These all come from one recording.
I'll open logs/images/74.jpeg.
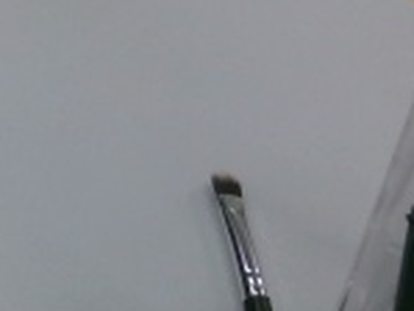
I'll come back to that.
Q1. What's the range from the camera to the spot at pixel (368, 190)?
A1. 216 mm

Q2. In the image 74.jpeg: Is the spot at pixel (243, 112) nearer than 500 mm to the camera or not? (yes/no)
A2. Yes

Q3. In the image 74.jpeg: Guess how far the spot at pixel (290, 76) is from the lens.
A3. 262 mm

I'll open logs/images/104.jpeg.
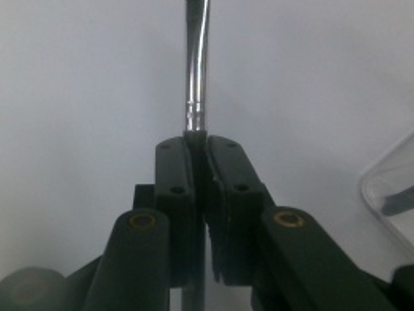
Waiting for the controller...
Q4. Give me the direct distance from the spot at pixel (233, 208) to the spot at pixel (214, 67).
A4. 88 mm

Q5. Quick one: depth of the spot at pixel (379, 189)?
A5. 138 mm

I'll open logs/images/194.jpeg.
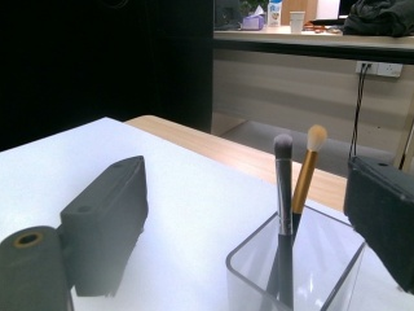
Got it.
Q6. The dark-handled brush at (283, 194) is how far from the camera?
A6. 146 mm

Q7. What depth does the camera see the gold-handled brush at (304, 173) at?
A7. 148 mm

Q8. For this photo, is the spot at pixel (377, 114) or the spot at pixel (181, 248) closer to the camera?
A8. The spot at pixel (181, 248)

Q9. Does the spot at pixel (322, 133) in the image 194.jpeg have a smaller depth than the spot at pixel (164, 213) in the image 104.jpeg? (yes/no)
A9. No

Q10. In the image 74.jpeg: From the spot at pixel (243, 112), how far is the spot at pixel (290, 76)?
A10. 32 mm

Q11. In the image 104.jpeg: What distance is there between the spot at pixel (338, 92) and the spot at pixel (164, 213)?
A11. 103 mm

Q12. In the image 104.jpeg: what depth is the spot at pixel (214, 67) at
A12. 148 mm

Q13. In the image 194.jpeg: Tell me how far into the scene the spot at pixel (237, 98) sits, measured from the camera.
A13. 1698 mm

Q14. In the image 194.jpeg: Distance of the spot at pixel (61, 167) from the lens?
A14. 421 mm

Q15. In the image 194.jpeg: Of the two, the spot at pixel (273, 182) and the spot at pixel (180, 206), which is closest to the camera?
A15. The spot at pixel (180, 206)

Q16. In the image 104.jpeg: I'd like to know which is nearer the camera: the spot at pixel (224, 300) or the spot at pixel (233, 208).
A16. The spot at pixel (233, 208)

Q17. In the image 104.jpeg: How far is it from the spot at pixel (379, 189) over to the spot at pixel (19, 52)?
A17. 162 mm

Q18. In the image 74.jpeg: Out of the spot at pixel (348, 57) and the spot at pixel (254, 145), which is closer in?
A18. The spot at pixel (254, 145)

